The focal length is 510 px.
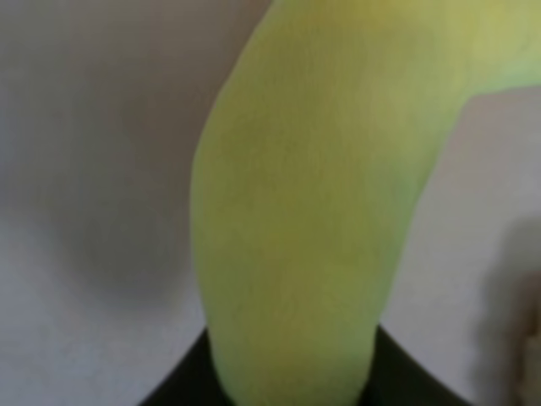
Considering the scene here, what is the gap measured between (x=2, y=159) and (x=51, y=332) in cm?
5.1

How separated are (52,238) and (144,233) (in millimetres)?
25

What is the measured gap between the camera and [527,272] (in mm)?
182

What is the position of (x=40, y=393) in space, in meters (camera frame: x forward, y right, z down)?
(0.154, -0.069, 0.056)

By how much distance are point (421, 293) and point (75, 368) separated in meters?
0.112

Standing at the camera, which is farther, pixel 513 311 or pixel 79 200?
pixel 513 311

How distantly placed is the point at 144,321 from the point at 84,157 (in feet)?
0.169

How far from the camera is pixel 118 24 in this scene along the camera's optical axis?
0.465 ft

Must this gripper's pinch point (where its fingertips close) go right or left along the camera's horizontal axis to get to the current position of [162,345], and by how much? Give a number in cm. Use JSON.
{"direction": "left", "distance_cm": 3.7}

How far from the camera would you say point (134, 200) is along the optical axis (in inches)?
5.90

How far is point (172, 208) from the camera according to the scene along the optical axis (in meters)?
0.153

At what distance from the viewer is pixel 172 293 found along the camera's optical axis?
0.514 ft

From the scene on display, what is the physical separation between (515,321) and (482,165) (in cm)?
5.8

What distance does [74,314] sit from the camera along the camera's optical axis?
15.2cm

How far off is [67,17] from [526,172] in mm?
150

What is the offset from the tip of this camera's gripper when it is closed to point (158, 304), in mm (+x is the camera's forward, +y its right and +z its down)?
(36, -38, 2)

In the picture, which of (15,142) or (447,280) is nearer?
(15,142)

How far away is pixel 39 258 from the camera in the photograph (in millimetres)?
147

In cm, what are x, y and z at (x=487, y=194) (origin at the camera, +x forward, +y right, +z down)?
(17.3, 7.1, -0.3)

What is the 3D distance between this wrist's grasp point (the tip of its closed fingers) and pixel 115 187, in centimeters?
6.5

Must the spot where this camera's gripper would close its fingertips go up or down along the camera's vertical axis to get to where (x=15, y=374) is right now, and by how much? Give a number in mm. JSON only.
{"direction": "down", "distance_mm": 22}

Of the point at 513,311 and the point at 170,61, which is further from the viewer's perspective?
the point at 513,311

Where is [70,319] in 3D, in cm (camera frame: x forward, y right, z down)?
(15.2, -5.9, 3.4)

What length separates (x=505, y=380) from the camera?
187mm

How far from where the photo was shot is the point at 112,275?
15.2 cm
